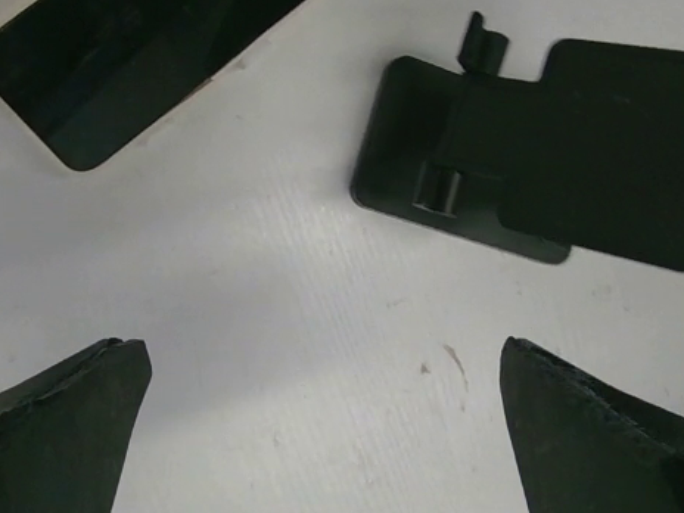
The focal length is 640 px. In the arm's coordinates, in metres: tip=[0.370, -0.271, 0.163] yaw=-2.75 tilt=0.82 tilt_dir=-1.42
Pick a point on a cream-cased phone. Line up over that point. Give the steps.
Cream-cased phone: at (164, 18)
Where the gripper would land: (244, 290)
Gap right in the image ~ -0.032 m
Gap up in the image ~ 0.102 m
Image right, in the arm's axes = (cos(yaw), sin(yaw)) = (cos(-2.75), sin(-2.75)) = (-0.924, -0.382)
Image up, in the arm's axes = (-sin(yaw), cos(yaw)) = (0.382, -0.924)
Move = gap right * image right + gap up * image up = -0.032 * (-0.924, -0.382) + 0.102 * (0.382, -0.924) = (0.069, -0.082) m
Goal = tip + move = (0.370, -0.271) + (0.069, -0.082) = (0.439, -0.353) m
Distance to move = sqrt(0.069**2 + (-0.082)**2) = 0.107 m
Already lined up (within 0.02 m)? 0.107 >= 0.02, so no
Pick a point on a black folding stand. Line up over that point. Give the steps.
Black folding stand: at (566, 152)
Where the gripper would land: (244, 290)
Gap right in the image ~ 0.091 m
Gap up in the image ~ 0.052 m
Image right, in the arm's axes = (cos(yaw), sin(yaw)) = (cos(-2.75), sin(-2.75)) = (-0.924, -0.382)
Image up, in the arm's axes = (-sin(yaw), cos(yaw)) = (0.382, -0.924)
Move = gap right * image right + gap up * image up = 0.091 * (-0.924, -0.382) + 0.052 * (0.382, -0.924) = (-0.064, -0.083) m
Goal = tip + move = (0.370, -0.271) + (-0.064, -0.083) = (0.306, -0.354) m
Distance to move = sqrt((-0.064)**2 + (-0.083)**2) = 0.105 m
Already lined up (within 0.02 m)? 0.105 >= 0.02, so no
